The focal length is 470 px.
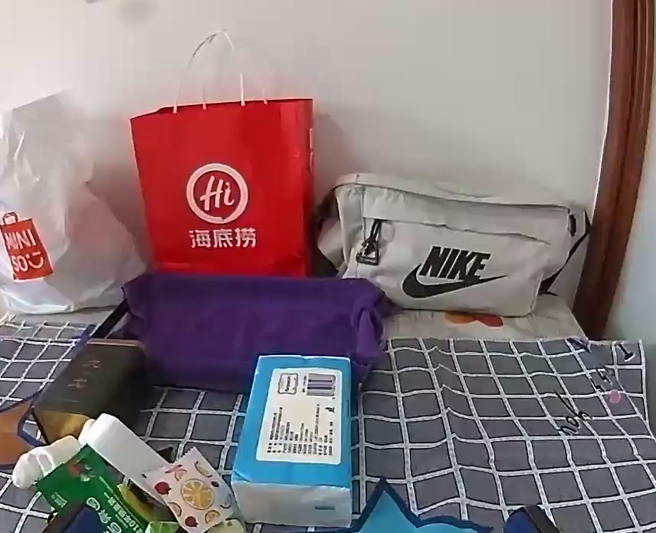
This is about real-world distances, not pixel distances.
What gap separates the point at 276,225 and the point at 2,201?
38.8 cm

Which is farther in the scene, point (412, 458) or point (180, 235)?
point (180, 235)

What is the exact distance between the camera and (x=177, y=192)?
2.049ft

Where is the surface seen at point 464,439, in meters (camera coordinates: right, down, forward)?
(0.130, 0.158, 0.409)

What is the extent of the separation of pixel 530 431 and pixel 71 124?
0.654 metres

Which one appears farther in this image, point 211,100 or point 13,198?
point 211,100

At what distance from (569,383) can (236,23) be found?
0.668 m

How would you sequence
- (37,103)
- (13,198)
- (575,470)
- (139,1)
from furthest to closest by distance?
1. (139,1)
2. (13,198)
3. (37,103)
4. (575,470)

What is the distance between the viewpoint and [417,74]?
2.192 ft

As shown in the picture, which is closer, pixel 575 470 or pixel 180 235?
pixel 575 470

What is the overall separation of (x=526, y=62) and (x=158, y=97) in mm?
569

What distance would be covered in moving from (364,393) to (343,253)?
238 mm

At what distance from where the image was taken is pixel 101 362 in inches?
16.84

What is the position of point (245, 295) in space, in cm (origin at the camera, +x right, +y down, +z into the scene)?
(-11.5, 3.9, 65.3)

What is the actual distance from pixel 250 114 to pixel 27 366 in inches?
17.09

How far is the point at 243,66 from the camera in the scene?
0.666 metres

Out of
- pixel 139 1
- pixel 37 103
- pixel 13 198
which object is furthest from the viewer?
pixel 139 1

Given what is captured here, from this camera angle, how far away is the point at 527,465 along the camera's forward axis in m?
0.385

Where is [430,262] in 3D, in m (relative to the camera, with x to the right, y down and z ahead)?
(0.135, -0.008, 0.619)

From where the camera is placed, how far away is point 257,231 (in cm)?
64.2

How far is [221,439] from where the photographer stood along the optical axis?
0.419 m

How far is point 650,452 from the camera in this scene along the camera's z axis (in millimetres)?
386

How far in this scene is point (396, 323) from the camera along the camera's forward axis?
62.0 cm
